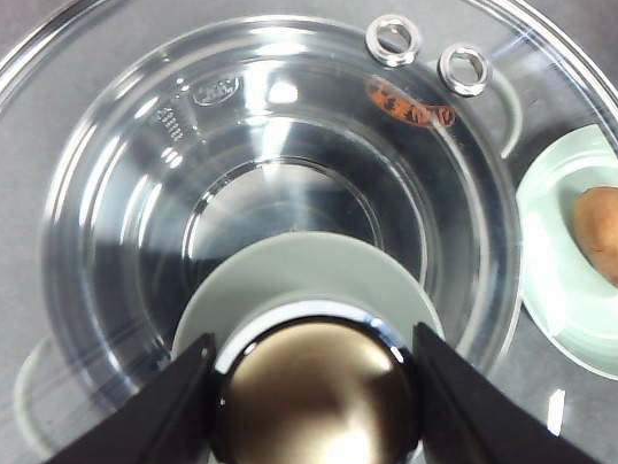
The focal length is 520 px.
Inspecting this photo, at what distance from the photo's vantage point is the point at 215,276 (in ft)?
0.42

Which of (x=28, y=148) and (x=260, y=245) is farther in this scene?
(x=28, y=148)

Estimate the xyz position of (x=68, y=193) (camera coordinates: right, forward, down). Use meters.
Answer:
(-0.120, 0.265, -0.019)

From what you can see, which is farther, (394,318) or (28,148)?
(28,148)

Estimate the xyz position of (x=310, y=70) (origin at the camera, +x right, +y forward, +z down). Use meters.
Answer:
(0.001, 0.316, -0.099)

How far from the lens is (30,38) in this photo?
0.15 m

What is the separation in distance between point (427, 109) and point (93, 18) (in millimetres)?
150

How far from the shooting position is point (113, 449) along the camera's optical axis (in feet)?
0.26

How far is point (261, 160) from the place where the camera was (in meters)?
0.37

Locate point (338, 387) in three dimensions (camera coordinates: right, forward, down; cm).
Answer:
(0.6, 10.5, 3.1)

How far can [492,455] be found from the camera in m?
0.08

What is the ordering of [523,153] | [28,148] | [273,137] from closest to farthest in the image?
[273,137] → [28,148] → [523,153]

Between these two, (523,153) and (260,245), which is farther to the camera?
(523,153)

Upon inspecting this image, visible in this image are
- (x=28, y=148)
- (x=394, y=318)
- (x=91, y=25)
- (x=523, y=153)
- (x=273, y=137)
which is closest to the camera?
(x=394, y=318)

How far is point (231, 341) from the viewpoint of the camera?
107 mm

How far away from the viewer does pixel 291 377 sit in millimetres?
105

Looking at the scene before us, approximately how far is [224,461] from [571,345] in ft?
1.22

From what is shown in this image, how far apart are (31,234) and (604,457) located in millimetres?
466

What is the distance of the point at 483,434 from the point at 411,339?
40 mm

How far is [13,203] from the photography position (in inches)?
15.49

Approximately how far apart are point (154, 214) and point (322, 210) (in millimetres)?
115

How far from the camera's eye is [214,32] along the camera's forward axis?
27.9cm

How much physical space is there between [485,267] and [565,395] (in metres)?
0.19
